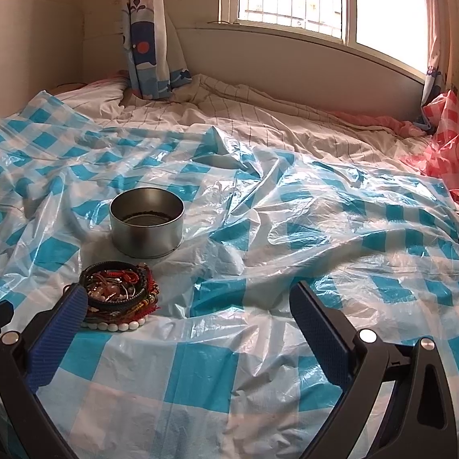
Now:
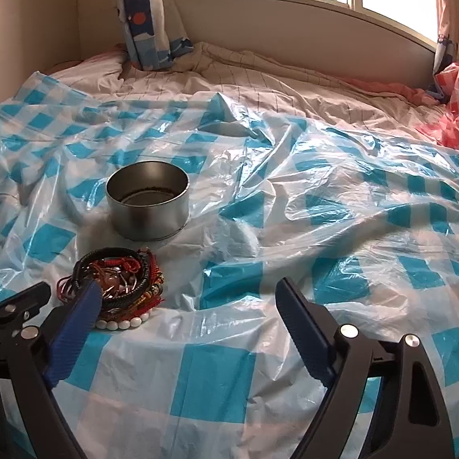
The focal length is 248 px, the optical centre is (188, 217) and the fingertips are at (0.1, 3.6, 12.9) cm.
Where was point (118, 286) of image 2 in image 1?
[119, 294]
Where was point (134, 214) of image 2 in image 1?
[134, 234]
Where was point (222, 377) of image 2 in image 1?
[209, 371]
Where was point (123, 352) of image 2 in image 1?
[123, 348]
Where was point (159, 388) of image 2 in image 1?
[154, 379]
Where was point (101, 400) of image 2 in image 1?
[101, 388]
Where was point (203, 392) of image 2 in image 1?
[193, 383]
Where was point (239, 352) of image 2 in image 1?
[224, 351]
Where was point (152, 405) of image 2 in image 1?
[147, 393]
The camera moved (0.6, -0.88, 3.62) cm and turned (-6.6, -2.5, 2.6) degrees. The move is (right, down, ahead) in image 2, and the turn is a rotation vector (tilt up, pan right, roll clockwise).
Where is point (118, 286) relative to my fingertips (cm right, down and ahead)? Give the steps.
Same point in image 1: (119, 294)
Lens distortion: small
With the camera's turn undone = (119, 294) rotated by (6.6, 2.5, -2.6) degrees = (135, 266)
Disparity in y = 266 − 286 = -20 px
Pixels from centre = 266 − 217 = 49 px
Depth = (focal length × move down − pixels from centre × move ahead) ÷ disparity = (248 × (-0.88) − 49 × 3.62) ÷ (-20) = (-218.24 − 177.38) ÷ (-20) = -395.62 ÷ (-20) = 19.8 cm
Right of the camera ≈ -5.9 cm
Down from the camera ≈ 5.9 cm
Offset = (right, down, depth) − fingertips = (-5.9, 5.9, 19.8) − (0.1, 3.6, 12.9) = (-6.0, 2.3, 6.9) cm
Between the fingers? no
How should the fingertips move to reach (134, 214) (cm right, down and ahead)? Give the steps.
Same point in image 1: (134, 234)
Lens distortion: too large to triangulate
Estimated depth ≈ 25.1 cm
Right of the camera = (x − centre x) × depth ÷ focal length = (134 − 188) × 25.1 ÷ 248 = -5.5 cm
Down from the camera = (y − centre y) × depth ÷ focal length = (214 − 217) × 25.1 ÷ 248 = -0.3 cm
Offset = (right, down, depth) − fingertips = (-5.5, -0.3, 25.1) − (0.1, 3.6, 12.9) = (-5.6, -3.9, 12.2) cm
Between the fingers? no
